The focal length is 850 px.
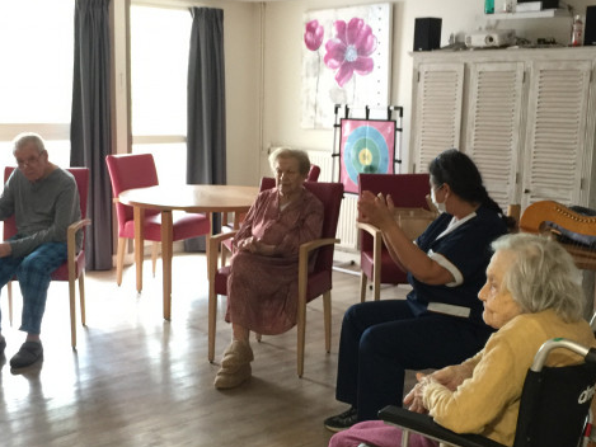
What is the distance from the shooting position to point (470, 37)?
5.52 m

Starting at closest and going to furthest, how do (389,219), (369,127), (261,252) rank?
(389,219) < (261,252) < (369,127)

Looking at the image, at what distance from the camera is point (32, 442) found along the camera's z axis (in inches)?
123

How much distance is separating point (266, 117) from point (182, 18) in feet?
3.61

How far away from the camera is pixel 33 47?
616 cm

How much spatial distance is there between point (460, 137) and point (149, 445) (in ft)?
10.6

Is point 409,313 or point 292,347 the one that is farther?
point 292,347

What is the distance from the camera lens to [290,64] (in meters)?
7.15

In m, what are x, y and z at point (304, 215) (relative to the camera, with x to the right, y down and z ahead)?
(0.03, -0.04, 4.00)

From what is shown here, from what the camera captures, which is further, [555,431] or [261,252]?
[261,252]

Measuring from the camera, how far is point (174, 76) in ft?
23.0

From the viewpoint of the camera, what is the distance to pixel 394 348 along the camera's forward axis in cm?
286

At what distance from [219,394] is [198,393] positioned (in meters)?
0.09

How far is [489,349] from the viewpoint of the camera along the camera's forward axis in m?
1.80

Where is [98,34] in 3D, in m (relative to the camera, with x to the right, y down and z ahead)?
(-1.45, -1.37, 6.21)

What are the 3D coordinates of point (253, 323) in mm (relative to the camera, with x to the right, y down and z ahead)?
(-207, 464, 3941)

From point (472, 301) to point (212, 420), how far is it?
3.91 ft

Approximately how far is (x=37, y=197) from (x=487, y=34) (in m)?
2.93

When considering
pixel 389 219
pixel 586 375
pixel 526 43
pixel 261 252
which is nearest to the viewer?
pixel 586 375

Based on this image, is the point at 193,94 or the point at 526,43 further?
the point at 193,94

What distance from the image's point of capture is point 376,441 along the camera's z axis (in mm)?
2076

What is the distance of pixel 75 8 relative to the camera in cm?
610

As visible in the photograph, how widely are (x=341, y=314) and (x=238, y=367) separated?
54.6 inches
